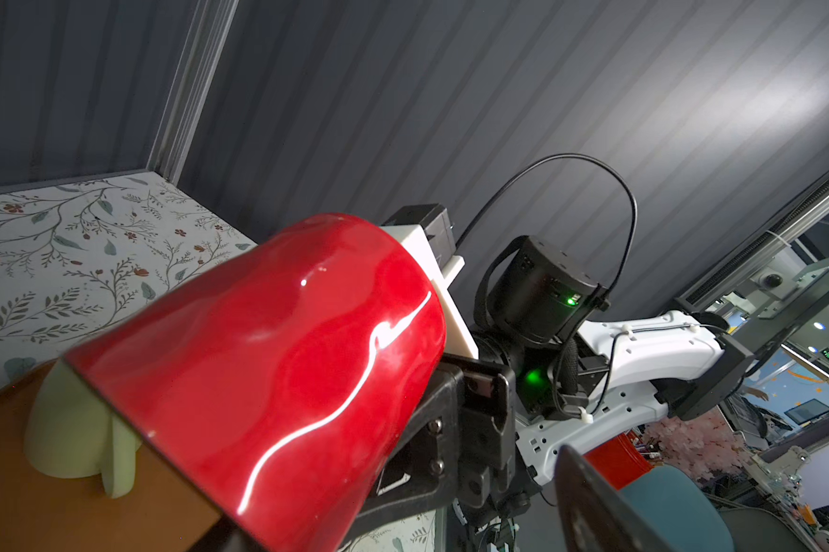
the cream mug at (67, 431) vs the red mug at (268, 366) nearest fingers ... The red mug
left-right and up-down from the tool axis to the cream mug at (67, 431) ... 28.0 cm left and 12.0 cm down
